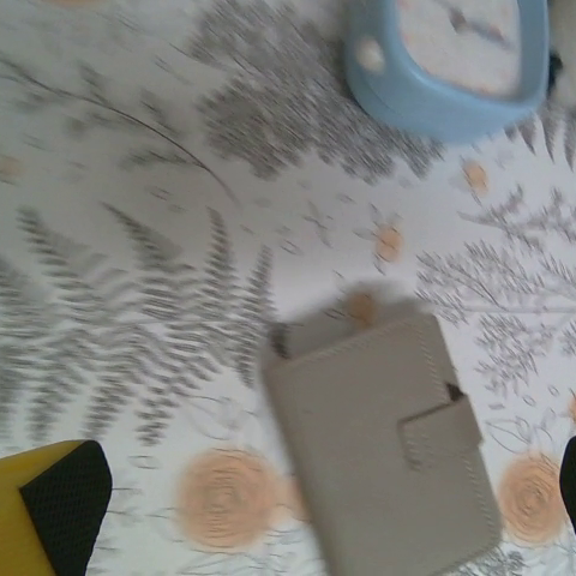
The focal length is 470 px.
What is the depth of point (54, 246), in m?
0.185
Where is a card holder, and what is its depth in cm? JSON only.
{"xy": [381, 438], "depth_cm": 19.2}
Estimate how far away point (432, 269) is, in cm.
22.8
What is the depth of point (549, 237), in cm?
24.9
